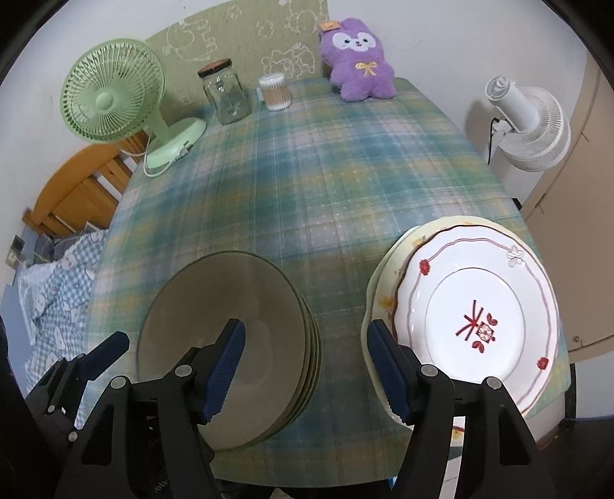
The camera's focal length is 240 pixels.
real distance the surface at 272,287 to the surface at 174,177 = 37.5 cm
Euclidean the surface at 119,245–the surface at 255,242 = 28.2 cm
depth at the surface at 255,242 = 27.4 cm
the surface at 119,245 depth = 32.9 cm
